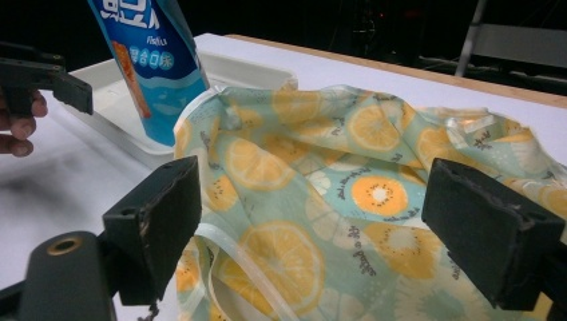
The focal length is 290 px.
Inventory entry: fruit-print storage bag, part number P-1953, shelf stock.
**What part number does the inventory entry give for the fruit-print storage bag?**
The part number given is P-1953.

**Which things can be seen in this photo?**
In view are a fruit-patterned bag-like item, a blue package, a white tray, a pale tabletop, dark gripper jaws and part of a person's hand.

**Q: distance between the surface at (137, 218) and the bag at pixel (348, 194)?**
217 millimetres.

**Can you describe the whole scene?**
A crinkled, translucent item printed with fruit slices lies on a pale tabletop between two dark gripper jaws. Behind it, a blue package stands in a white tray, with a hand and a black tool at the left. The background beyond the table is dark.

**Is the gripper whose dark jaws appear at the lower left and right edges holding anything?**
The jaws are open with the fruit-patterned item between them, and they do not appear to be gripping it.

